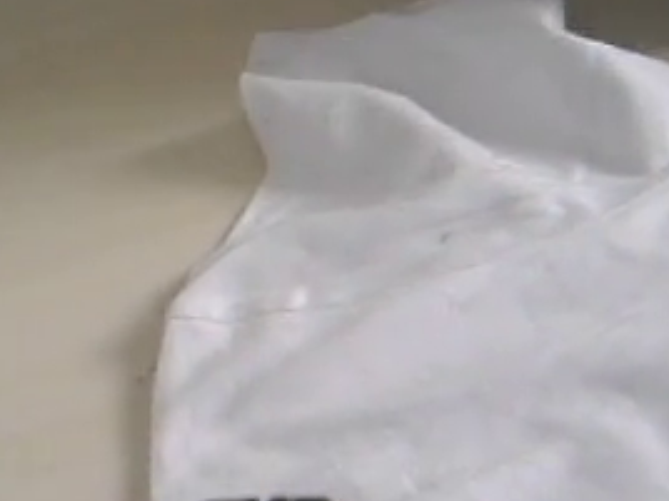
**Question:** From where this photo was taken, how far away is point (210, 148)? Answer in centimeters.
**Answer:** 46.1 cm

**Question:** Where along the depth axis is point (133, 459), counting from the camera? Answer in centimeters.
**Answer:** 34.4 cm

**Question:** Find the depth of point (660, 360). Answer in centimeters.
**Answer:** 32.6 cm

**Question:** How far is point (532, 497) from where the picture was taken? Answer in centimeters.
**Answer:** 30.0 cm

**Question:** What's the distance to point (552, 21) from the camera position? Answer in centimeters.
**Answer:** 46.8 cm

